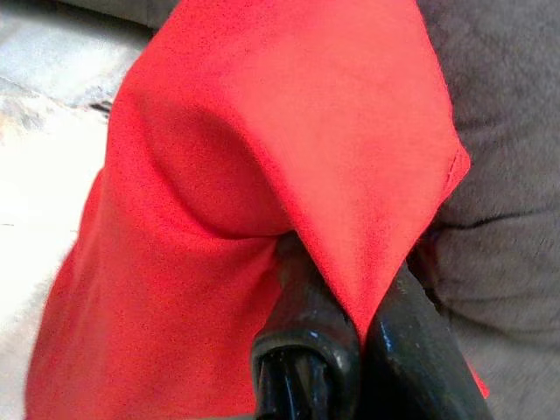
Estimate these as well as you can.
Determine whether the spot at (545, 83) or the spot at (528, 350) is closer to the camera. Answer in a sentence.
Looking at the spot at (545, 83) and the spot at (528, 350), the camera sits closer to the spot at (545, 83).
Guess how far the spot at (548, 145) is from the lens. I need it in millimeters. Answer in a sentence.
Looking through the camera, the spot at (548, 145) is about 113 mm away.
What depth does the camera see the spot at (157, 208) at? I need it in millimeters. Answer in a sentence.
The spot at (157, 208) sits 97 mm from the camera.
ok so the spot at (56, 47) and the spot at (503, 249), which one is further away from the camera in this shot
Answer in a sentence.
Of the two, the spot at (56, 47) and the spot at (503, 249), the farther is the spot at (56, 47).
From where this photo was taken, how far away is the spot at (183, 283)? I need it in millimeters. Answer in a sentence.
The spot at (183, 283) is at a depth of 100 mm.
